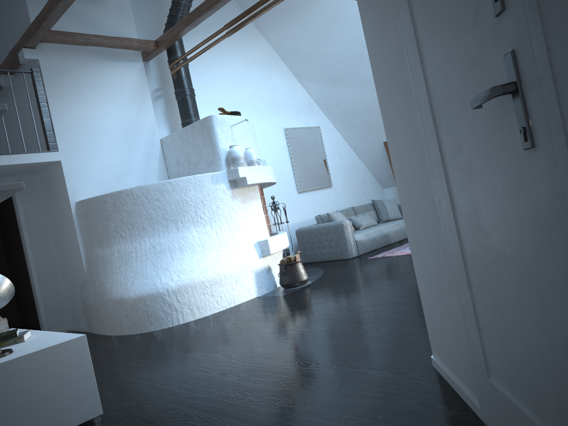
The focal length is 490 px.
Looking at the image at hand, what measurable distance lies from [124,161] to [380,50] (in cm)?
489

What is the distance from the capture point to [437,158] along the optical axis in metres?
1.76

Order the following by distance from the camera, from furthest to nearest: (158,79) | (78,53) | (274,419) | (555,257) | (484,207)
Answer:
(158,79), (78,53), (274,419), (484,207), (555,257)

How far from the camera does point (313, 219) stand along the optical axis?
911 cm

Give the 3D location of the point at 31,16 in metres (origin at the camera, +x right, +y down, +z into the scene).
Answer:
(-3.04, -2.36, 5.91)

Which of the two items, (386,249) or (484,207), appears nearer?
(484,207)

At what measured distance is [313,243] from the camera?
8134 millimetres

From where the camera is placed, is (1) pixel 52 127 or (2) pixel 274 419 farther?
(1) pixel 52 127

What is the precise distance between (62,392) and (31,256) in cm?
420

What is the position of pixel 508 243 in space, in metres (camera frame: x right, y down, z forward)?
(0.60, 0.08, 1.32)

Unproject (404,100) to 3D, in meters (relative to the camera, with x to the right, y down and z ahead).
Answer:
(0.51, -0.48, 2.08)

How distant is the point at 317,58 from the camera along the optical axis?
346 inches

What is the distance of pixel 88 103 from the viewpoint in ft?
20.5

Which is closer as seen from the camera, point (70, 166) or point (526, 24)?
point (526, 24)

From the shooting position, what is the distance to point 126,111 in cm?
660

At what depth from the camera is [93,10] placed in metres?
6.48

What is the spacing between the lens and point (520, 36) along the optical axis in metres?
1.01

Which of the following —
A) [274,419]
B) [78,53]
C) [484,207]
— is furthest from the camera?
[78,53]

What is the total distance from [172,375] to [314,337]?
41.0 inches

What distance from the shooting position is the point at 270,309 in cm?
505

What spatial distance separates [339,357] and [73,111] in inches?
188

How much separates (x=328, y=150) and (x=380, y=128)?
3.54 feet

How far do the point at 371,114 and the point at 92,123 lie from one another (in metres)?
5.14
